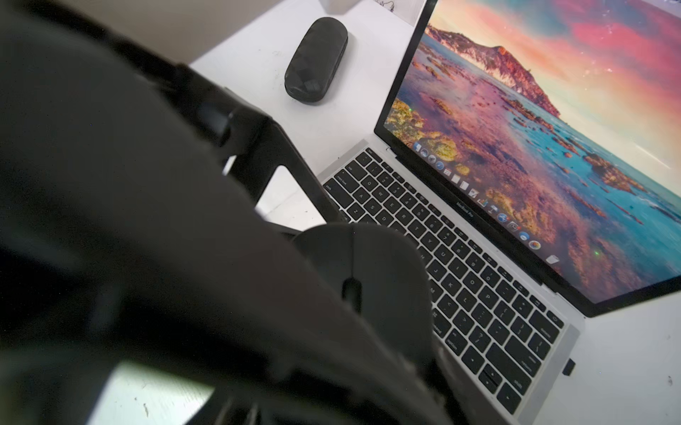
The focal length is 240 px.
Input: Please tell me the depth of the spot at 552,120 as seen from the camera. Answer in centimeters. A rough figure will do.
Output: 20 centimeters
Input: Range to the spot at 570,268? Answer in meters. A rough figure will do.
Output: 0.23 meters
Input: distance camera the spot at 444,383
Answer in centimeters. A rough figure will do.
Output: 7 centimeters
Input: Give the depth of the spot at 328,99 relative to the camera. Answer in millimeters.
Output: 362 millimeters
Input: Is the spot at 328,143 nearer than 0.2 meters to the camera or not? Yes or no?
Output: no
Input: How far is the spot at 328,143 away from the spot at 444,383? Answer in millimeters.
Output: 297 millimeters
